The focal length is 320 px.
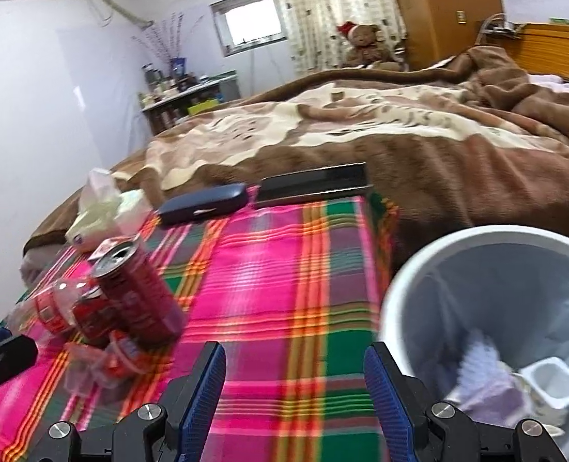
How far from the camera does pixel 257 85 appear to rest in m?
2.543

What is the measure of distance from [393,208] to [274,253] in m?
0.229

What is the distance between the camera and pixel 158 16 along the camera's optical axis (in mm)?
2220

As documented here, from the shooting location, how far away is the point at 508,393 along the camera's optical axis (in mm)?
153

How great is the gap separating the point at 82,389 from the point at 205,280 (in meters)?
0.165

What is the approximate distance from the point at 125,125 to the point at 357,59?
6.044ft

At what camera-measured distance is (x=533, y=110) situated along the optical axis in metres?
0.618

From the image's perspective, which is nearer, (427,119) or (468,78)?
(427,119)

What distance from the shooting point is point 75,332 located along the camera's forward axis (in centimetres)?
30.2

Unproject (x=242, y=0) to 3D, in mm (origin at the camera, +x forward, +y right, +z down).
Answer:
(2182, -363, -1989)

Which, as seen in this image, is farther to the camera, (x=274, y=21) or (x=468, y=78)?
(x=274, y=21)

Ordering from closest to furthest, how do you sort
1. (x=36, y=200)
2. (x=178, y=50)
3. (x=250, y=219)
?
(x=250, y=219) < (x=36, y=200) < (x=178, y=50)

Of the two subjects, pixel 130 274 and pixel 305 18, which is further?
pixel 305 18

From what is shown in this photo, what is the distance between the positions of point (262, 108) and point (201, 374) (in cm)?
141.6

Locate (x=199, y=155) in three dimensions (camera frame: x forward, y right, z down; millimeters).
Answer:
(1003, -276, -252)

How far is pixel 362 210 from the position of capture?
363mm

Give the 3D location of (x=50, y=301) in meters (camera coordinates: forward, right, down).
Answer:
(0.275, -0.258, 0.068)

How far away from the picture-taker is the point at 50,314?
27.3 cm

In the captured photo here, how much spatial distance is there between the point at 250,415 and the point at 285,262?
0.517 ft

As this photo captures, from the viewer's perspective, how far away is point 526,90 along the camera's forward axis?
699 mm

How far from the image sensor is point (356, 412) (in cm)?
16.3

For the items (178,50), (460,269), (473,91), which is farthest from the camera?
(178,50)

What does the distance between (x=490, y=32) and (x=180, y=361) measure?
204.2cm
